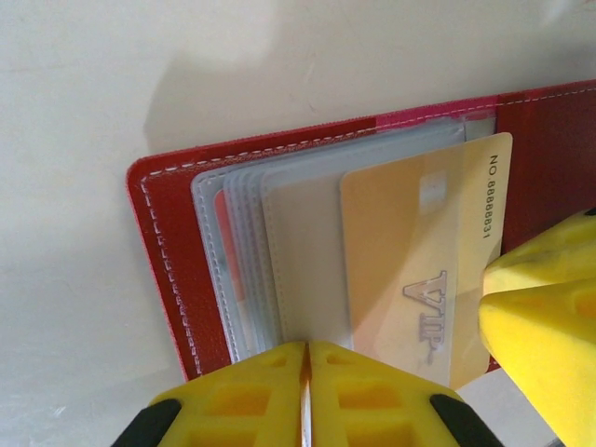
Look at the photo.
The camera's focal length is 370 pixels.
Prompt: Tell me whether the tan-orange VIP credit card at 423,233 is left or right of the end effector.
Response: Right.

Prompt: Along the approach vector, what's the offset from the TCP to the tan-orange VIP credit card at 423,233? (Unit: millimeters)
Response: 17 mm.

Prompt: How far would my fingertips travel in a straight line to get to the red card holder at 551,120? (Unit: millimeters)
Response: 102 mm.

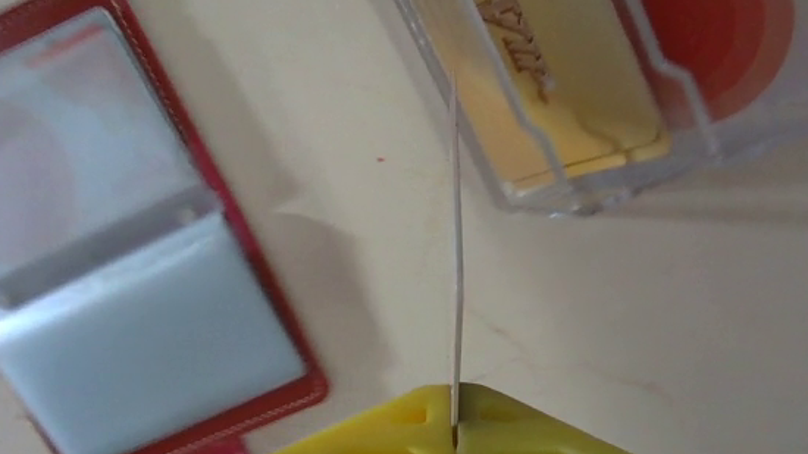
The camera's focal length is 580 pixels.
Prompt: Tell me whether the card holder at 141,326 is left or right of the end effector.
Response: Left.

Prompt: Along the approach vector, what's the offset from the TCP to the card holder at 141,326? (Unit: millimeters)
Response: 85 mm.

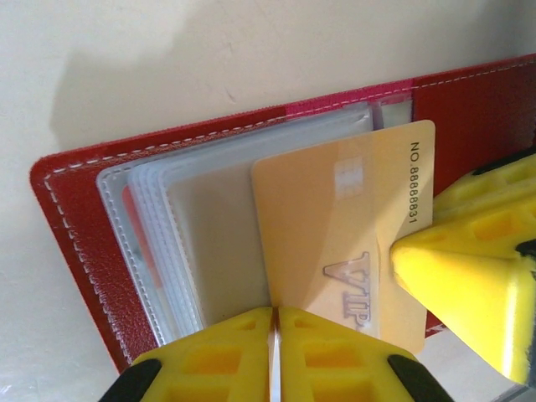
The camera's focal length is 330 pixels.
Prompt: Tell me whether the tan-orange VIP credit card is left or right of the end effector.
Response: Right.

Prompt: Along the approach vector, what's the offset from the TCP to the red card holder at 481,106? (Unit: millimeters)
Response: 45 mm.

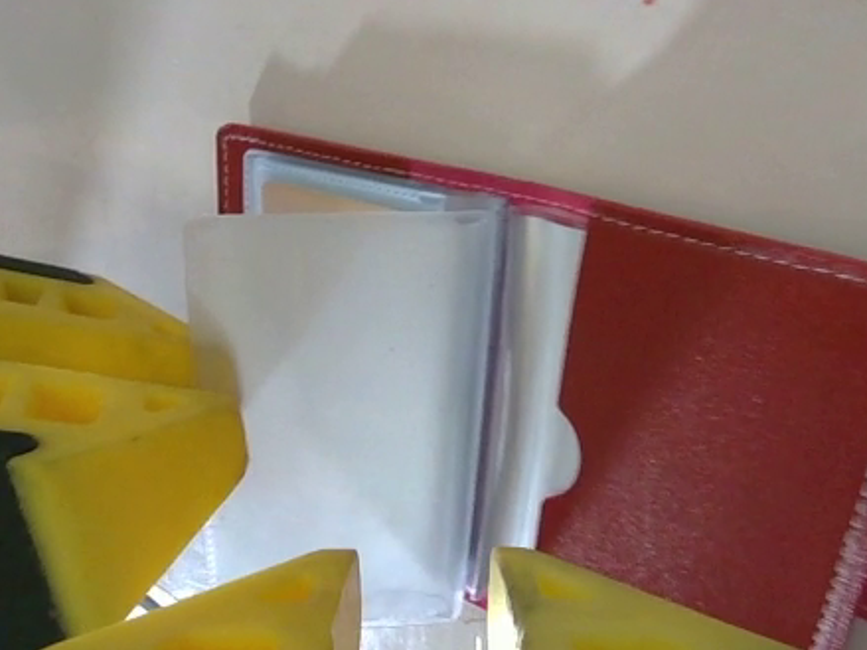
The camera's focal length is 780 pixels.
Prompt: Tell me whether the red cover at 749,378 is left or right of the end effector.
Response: Right.

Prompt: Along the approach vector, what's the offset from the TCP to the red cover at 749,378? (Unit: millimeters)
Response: 40 mm.

